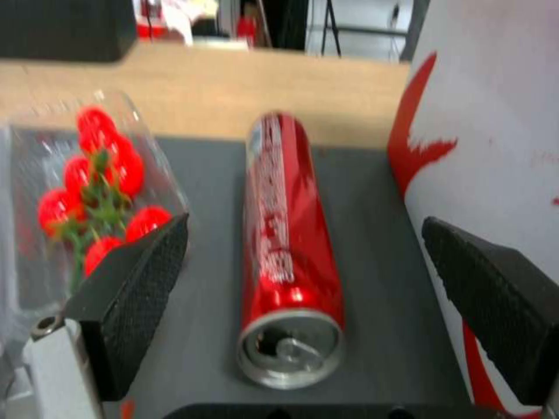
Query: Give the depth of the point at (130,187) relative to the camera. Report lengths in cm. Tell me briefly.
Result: 21.9 cm.
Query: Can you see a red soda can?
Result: yes
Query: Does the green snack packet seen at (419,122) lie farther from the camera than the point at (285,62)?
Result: I can't spot any green snack packet.
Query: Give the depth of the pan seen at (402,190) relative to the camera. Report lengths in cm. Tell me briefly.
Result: I can't see the pan here.
